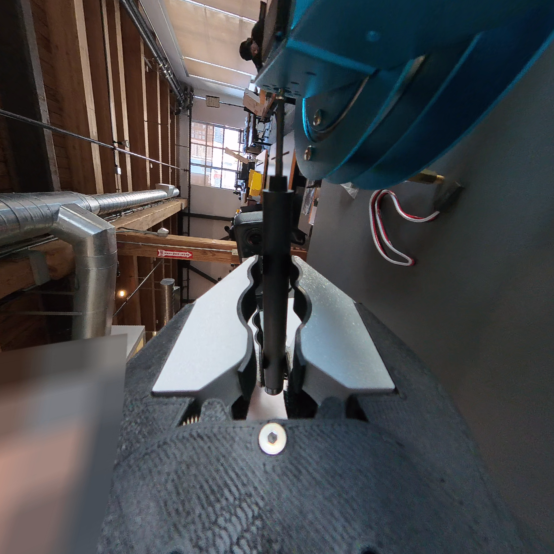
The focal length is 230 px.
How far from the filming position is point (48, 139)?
7.841 feet

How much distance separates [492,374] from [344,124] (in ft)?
0.382

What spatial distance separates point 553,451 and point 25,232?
2.679 m

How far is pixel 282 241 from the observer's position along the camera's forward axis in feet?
0.404

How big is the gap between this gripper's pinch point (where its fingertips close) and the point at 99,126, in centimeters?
522.1

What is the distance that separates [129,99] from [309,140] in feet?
22.087

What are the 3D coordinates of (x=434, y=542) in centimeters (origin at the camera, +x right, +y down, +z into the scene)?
(2.6, 4.3, 3.8)

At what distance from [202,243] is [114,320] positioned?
9.651 feet

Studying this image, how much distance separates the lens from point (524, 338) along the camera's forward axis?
0.291ft

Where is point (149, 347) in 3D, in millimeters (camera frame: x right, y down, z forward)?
(-42, 23, 76)

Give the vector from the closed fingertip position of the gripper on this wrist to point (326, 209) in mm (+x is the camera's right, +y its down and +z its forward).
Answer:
(60, -66, 118)

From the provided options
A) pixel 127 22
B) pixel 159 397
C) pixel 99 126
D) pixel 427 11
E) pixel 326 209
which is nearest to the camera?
pixel 427 11

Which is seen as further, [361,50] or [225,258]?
[225,258]

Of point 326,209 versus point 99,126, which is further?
point 99,126

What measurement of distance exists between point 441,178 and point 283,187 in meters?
0.087

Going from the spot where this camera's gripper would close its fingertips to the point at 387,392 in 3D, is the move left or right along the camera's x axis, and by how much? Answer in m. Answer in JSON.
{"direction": "right", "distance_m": 0.032}

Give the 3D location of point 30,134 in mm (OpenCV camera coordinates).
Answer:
(-2443, -1410, 2306)

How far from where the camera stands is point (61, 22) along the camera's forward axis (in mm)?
2763

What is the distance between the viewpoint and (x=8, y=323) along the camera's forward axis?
244.6 centimetres

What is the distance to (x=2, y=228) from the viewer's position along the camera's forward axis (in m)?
1.577

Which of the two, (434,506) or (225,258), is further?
(225,258)

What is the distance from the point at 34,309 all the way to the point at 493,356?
4.020 meters

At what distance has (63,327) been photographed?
304.0 centimetres

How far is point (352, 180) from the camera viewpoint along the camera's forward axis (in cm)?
9.3

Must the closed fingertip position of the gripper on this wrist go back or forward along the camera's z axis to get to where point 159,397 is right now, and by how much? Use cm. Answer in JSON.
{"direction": "back", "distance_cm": 9.1}

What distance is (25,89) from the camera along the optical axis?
2.192 m

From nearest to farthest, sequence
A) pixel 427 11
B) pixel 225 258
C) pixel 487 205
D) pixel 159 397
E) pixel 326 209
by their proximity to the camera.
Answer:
1. pixel 427 11
2. pixel 159 397
3. pixel 487 205
4. pixel 326 209
5. pixel 225 258
